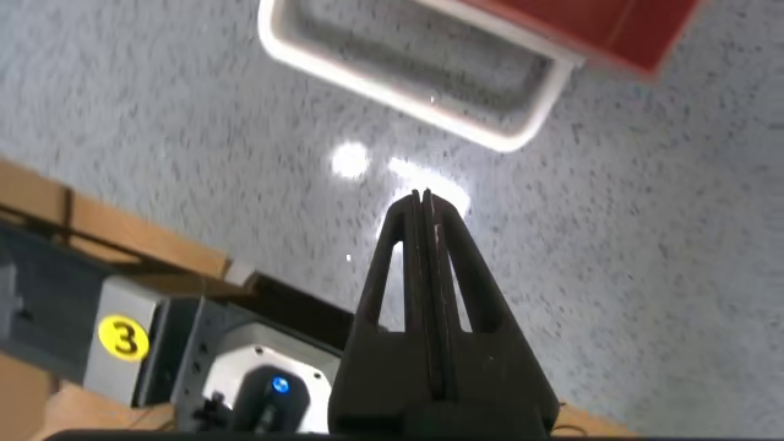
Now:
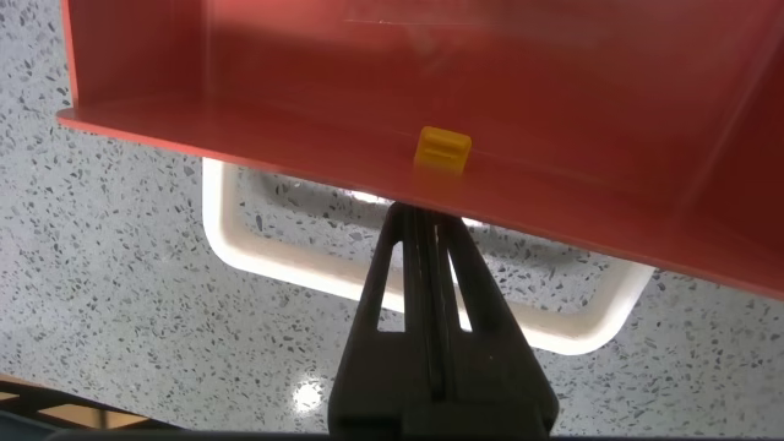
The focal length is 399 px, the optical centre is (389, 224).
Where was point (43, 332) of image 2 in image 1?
[84, 136]
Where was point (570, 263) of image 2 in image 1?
[513, 112]
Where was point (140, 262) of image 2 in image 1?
[182, 77]
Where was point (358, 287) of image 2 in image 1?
[361, 80]
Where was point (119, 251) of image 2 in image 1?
[166, 65]
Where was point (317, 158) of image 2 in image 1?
out of view
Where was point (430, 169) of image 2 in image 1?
out of view
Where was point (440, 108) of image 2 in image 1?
out of view
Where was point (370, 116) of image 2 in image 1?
out of view
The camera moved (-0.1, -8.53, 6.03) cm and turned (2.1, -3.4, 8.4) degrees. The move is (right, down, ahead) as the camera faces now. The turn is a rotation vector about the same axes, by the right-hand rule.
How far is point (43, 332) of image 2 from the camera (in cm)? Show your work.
Match in image 1: (84, 136)
Lens distortion: small
With the camera's turn undone = (84, 136) rotated by (-2.1, 3.4, -8.4) degrees = (113, 196)
Shift in y = 196 − 332 = -136 px
Pixels from centre = 196 − 224 = -28 px
Depth = (focal length × move down − pixels from centre × move ahead) ÷ shift = (399 × (-8.53) − (-28) × 6.03) ÷ (-136) = (-3403.47 − (-168.84)) ÷ (-136) = -3234.63 ÷ (-136) = 23.8 cm
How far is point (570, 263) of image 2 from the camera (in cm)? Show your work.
Match in image 1: (513, 112)
Lens distortion: small
With the camera's turn undone = (513, 112) rotated by (-2.1, 3.4, -8.4) degrees = (521, 107)
Shift in y = 107 − 263 = -156 px
Pixels from centre = 107 − 224 = -117 px
Depth = (focal length × move down − pixels from centre × move ahead) ÷ shift = (399 × (-8.53) − (-117) × 6.03) ÷ (-156) = (-3403.47 − (-705.51)) ÷ (-156) = -2697.96 ÷ (-156) = 17.3 cm
